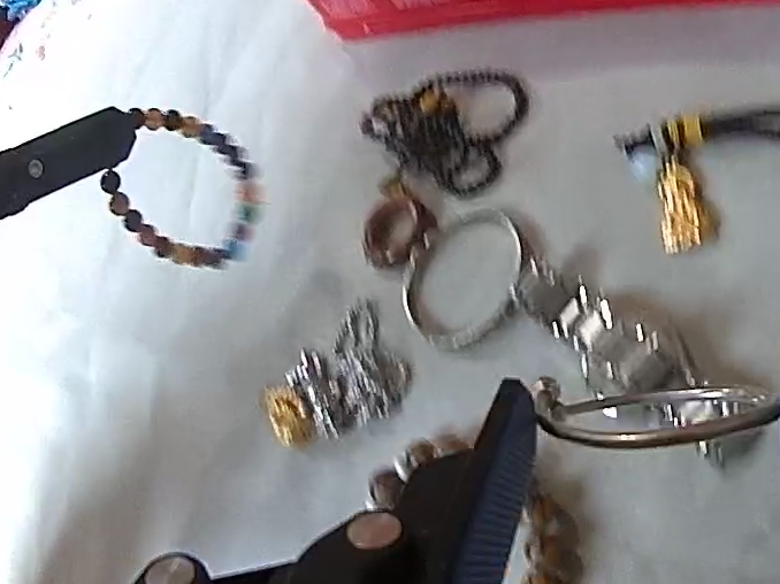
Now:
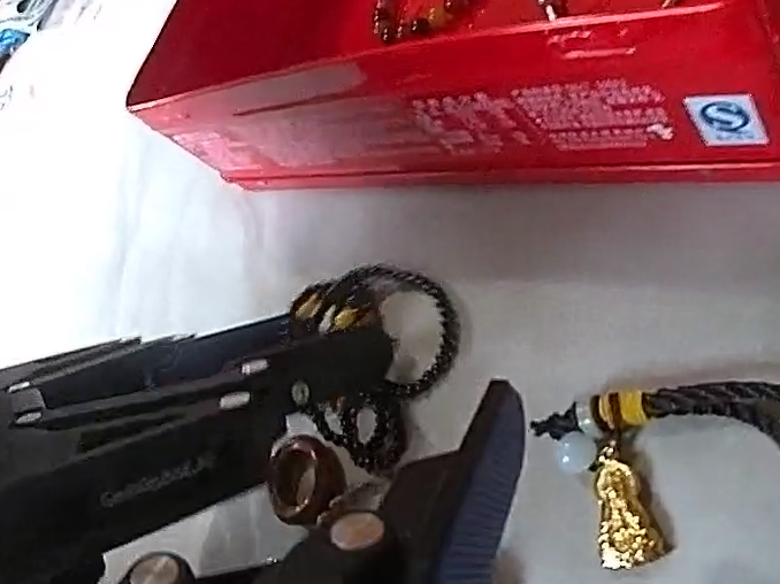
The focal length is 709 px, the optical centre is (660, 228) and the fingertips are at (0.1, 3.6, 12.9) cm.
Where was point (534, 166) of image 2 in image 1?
out of view
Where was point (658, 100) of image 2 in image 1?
out of view
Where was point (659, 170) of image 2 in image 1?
out of view
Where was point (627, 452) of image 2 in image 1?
[687, 163]
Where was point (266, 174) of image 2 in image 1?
[375, 18]
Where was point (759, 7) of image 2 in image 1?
out of view
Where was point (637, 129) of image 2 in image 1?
out of view
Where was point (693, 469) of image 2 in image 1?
[737, 174]
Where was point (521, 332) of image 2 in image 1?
[599, 99]
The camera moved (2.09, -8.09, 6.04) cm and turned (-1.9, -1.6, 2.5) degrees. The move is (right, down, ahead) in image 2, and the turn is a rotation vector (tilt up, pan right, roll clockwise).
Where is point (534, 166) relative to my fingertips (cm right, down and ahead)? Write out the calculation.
Same point in image 1: out of view, so can't triangulate
Depth by eye ≈ 19.4 cm
Right of the camera = (x − centre x) × depth ÷ focal length = (534 − 660) × 19.4 ÷ 709 = -3.4 cm
Down from the camera = (y − centre y) × depth ÷ focal length = (166 − 228) × 19.4 ÷ 709 = -1.7 cm
Offset = (right, down, depth) − fingertips = (-3.4, -1.7, 19.4) − (0.1, 3.6, 12.9) = (-3.5, -5.3, 6.5) cm
Between the fingers? no
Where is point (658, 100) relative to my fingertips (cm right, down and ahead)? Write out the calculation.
Same point in image 1: out of view, so can't triangulate
Depth by eye ≈ 15.4 cm
Right of the camera = (x − centre x) × depth ÷ focal length = (658 − 660) × 15.4 ÷ 709 = 0.0 cm
Down from the camera = (y − centre y) × depth ÷ focal length = (100 − 228) × 15.4 ÷ 709 = -2.8 cm
Offset = (right, down, depth) − fingertips = (0.0, -2.8, 15.4) − (0.1, 3.6, 12.9) = (-0.1, -6.4, 2.5) cm
Between the fingers? no
